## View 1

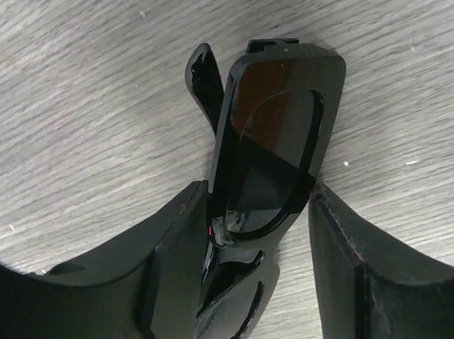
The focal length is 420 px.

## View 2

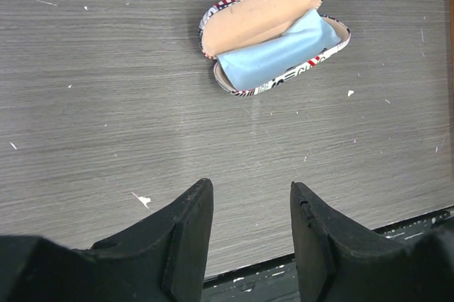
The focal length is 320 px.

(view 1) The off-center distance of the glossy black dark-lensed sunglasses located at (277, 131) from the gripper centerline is 7 millimeters to the right.
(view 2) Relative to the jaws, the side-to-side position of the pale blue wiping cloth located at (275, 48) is 23 millimeters to the right.
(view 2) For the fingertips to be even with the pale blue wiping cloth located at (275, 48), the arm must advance 215 millimeters.
